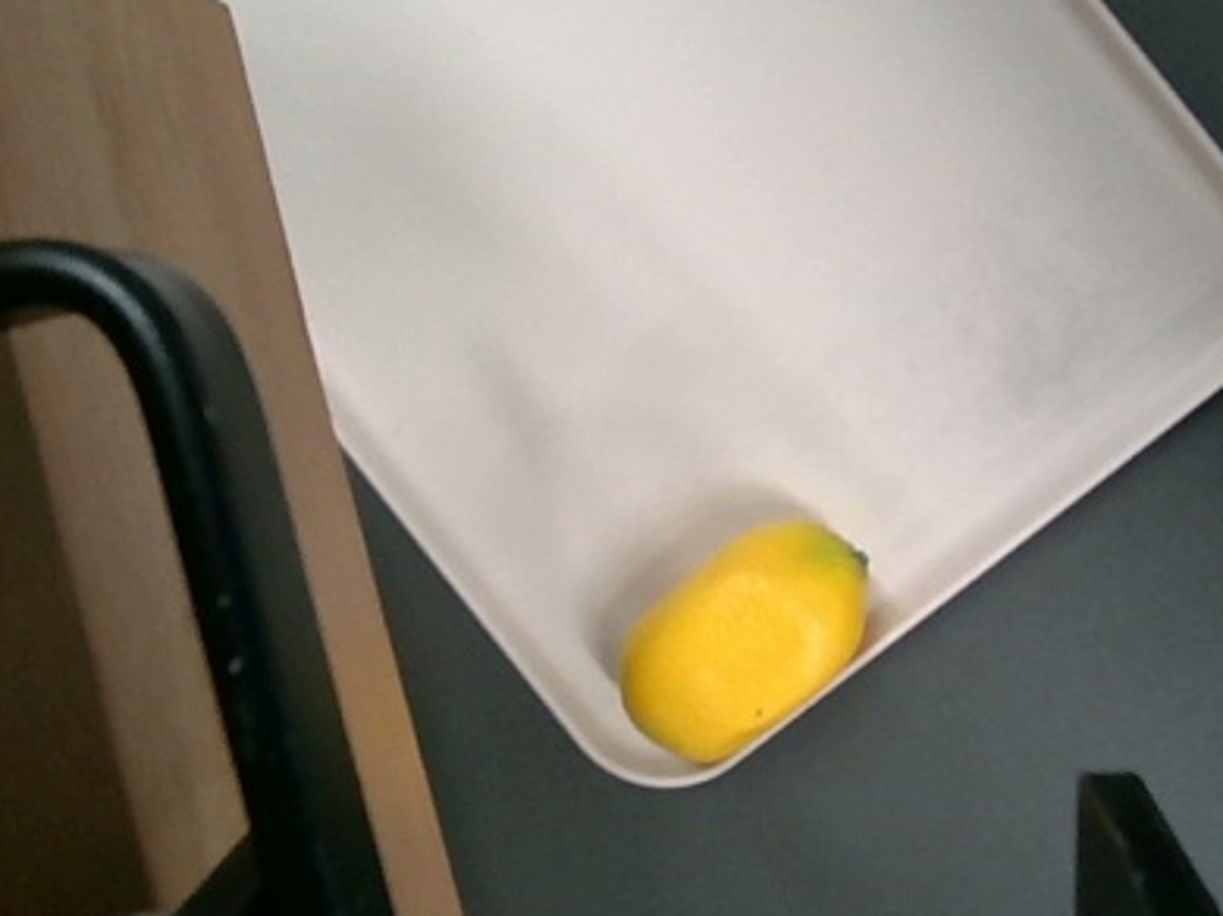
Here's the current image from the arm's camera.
With the origin at the lemon and x increasing to the right in the image, is the black handle's x coordinate negative or positive?
negative

Suppose we store range-from-camera for the black handle and the lemon. Which gets the minimum of the two ranges, the black handle or the lemon?
the black handle

Would the left arm have the shorter reach to the black handle, if arms stood at the photo's left and right edges?
yes

